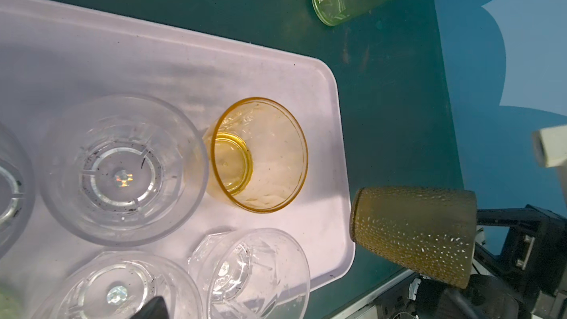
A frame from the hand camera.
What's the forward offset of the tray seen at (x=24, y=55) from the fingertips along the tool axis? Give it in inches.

5.6 in

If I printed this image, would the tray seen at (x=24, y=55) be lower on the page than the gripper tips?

no

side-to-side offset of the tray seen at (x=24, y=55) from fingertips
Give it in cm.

19.6 cm left

